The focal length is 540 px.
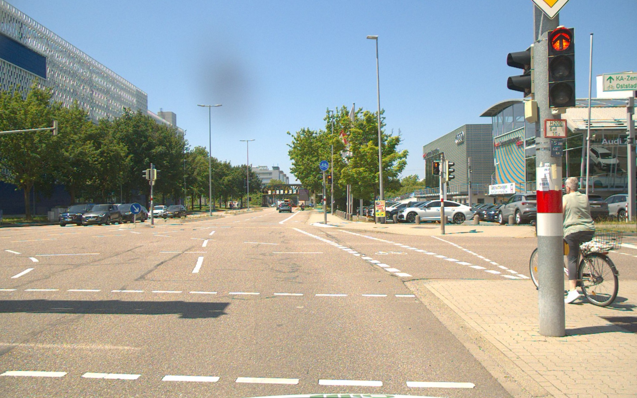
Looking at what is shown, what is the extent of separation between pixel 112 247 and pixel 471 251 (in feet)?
35.8

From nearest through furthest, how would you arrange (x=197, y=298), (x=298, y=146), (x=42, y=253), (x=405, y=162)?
(x=197, y=298), (x=42, y=253), (x=405, y=162), (x=298, y=146)

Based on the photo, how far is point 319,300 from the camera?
313 inches

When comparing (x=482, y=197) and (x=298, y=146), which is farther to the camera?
(x=482, y=197)

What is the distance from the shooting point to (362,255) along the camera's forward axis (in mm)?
13926

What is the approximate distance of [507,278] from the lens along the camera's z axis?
33.2ft

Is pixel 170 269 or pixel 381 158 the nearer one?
pixel 170 269

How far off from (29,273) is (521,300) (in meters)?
9.24

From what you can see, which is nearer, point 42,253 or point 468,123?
point 42,253

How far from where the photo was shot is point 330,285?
30.1 ft

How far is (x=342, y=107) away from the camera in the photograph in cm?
6544

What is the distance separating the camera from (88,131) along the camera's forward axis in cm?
6284

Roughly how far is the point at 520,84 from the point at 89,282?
7.67 metres

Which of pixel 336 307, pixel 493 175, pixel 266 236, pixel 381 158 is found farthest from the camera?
pixel 493 175

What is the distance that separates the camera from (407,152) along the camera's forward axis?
1290 inches

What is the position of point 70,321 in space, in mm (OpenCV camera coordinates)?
(-3021, 1427, 6382)

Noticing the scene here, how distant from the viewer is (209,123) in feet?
167

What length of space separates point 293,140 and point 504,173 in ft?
83.3

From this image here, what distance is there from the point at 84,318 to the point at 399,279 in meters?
5.57

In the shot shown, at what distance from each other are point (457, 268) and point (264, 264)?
14.0ft

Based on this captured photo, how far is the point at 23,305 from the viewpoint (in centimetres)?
735

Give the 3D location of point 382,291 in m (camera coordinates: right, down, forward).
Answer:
(0.96, 1.49, 8.76)

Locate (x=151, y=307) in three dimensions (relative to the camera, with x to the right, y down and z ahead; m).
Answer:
(-2.37, 1.47, 7.36)
